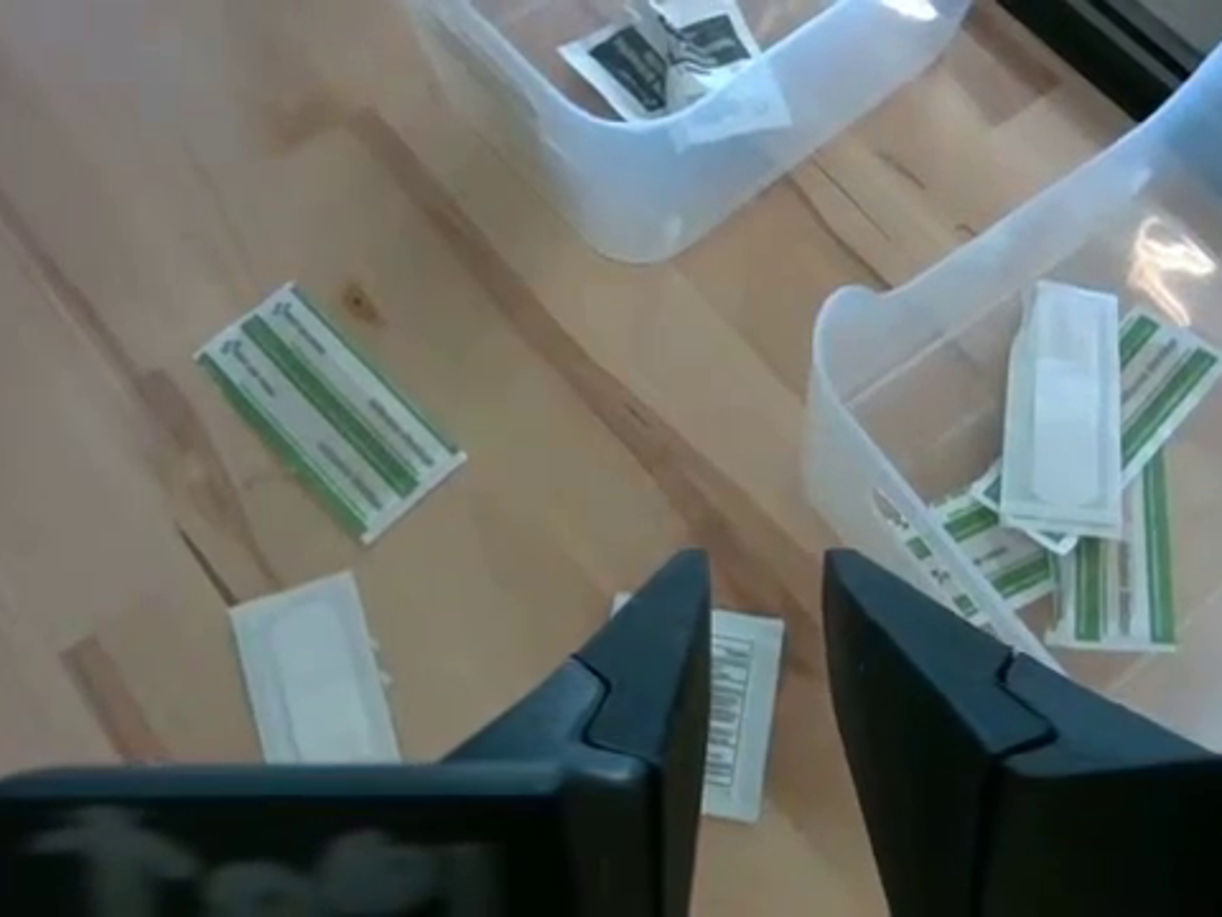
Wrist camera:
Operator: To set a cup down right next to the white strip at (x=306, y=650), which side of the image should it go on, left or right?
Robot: Left
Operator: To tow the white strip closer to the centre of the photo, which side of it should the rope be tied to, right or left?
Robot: Right
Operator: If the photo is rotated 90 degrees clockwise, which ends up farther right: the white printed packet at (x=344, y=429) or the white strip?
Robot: The white printed packet
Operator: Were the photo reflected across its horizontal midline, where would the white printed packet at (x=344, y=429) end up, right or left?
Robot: Left
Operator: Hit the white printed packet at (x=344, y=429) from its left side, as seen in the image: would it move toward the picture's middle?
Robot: Yes
